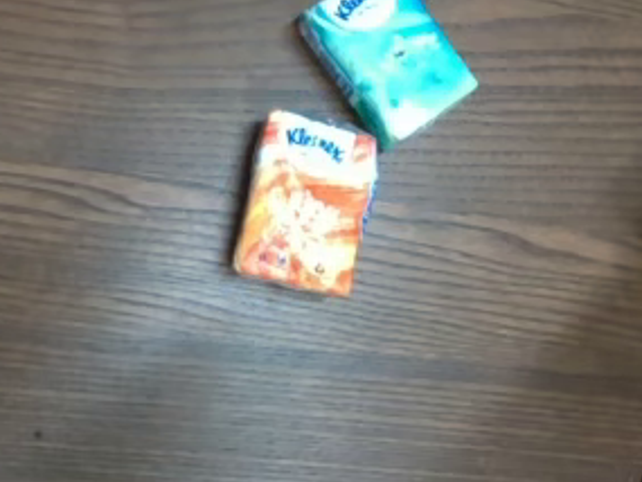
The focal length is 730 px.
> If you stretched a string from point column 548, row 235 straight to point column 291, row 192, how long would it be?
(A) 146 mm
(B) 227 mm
A
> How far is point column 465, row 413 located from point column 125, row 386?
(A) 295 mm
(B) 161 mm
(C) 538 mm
B
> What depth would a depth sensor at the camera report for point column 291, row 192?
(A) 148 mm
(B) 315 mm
B
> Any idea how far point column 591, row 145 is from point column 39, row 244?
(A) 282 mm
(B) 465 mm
A
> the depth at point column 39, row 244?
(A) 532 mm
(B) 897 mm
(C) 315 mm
C
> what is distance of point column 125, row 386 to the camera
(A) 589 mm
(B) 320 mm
B
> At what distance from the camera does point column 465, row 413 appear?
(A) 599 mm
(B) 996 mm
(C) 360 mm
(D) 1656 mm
C
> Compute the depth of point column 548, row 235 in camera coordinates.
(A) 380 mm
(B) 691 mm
A
